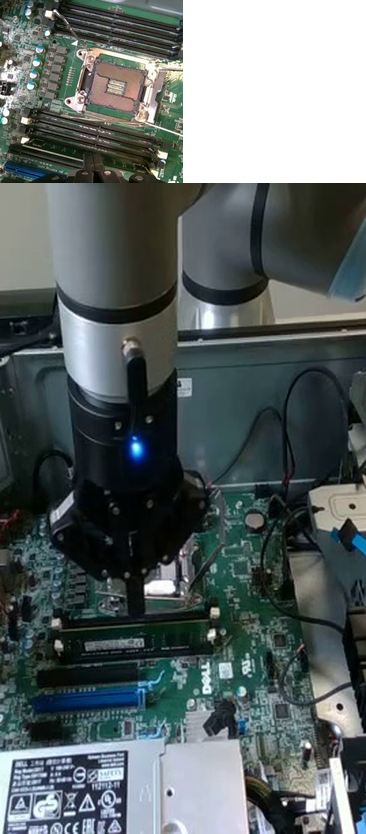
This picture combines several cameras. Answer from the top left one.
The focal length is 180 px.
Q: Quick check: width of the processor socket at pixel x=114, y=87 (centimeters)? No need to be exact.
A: About 6 centimeters across.
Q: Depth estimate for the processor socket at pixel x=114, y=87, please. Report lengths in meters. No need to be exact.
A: Close to 0.20 meters.
